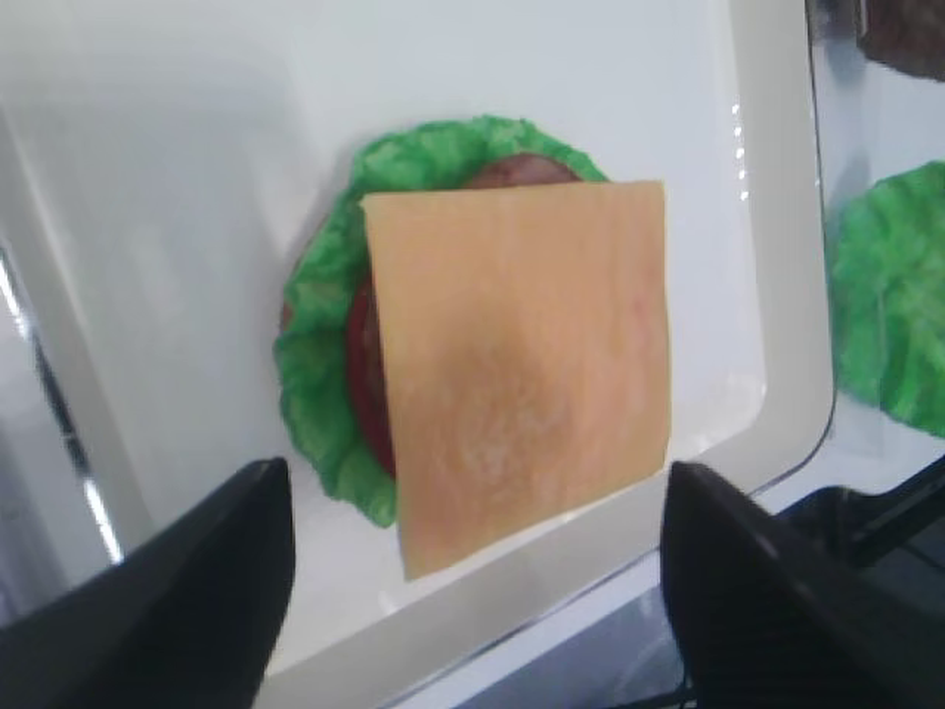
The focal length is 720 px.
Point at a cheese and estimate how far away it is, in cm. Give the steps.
Position in the image: (517, 371)
Edges: (512, 189), (549, 519)
Span in pixels = √((549 - 512)² + (519 - 189)²) = 332 px
True span ≈ 8.2 cm
Distance = focal length × true span / span in pixels = 720 × 8.2 / 332 = 17.8 cm
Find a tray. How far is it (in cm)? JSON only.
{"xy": [164, 489], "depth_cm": 18.1}
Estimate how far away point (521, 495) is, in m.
0.174
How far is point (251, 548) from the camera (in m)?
0.100
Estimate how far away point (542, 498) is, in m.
0.178
